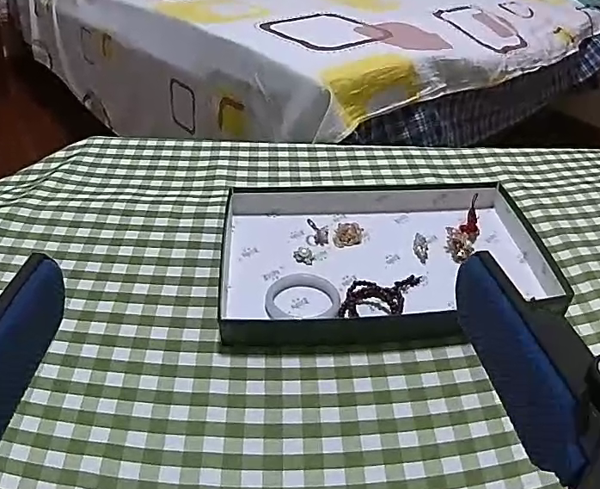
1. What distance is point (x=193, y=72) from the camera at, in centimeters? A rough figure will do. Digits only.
102
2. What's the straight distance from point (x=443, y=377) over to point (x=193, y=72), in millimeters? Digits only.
819
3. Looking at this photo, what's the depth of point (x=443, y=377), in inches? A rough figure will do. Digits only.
17
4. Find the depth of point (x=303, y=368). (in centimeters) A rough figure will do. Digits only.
44
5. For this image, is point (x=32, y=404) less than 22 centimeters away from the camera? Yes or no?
No.
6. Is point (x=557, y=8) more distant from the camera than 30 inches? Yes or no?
Yes.
